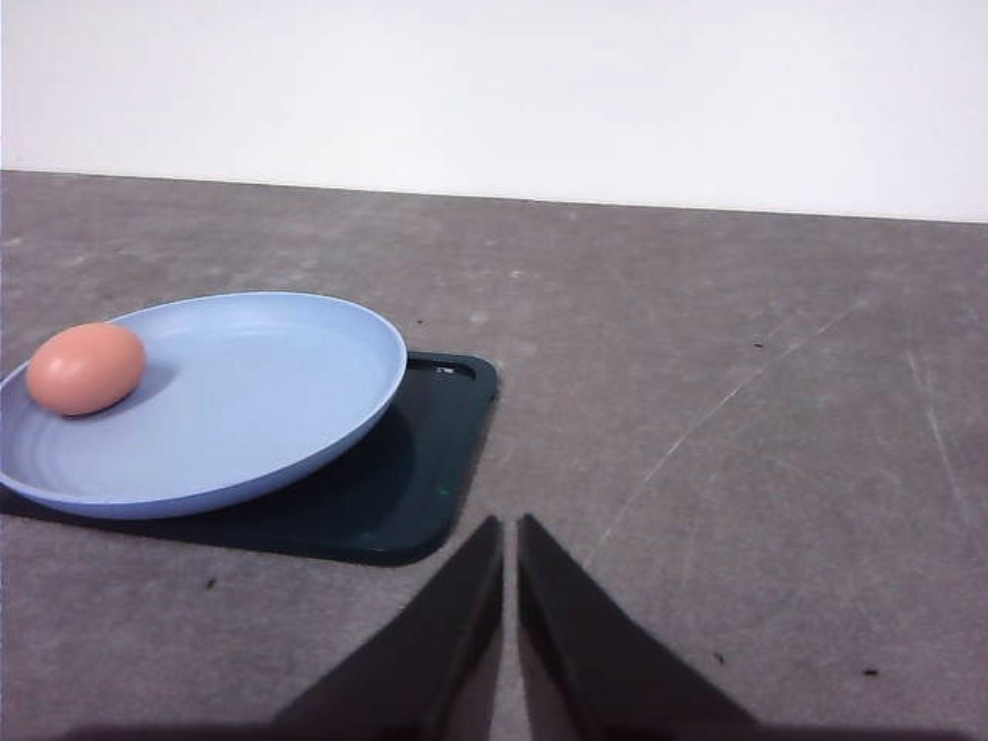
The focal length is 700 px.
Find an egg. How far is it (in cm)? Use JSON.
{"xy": [87, 368], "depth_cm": 34.3}
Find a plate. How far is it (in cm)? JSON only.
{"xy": [232, 411], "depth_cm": 36.6}
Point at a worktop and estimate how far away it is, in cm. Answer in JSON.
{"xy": [741, 463], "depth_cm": 35.2}
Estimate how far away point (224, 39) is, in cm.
68.4
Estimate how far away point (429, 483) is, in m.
0.325
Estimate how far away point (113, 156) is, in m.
0.760
